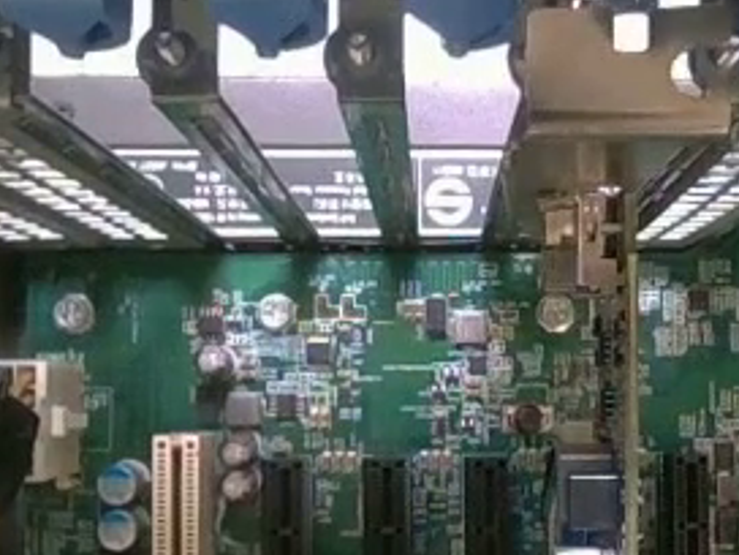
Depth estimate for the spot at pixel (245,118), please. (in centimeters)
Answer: Roughly 13.4 cm
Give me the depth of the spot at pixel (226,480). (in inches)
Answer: Roughly 8.6 in
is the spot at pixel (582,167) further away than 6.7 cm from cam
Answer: Yes
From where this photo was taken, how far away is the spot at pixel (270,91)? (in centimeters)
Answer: Roughly 12.4 cm
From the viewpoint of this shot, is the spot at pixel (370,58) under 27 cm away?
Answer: Yes
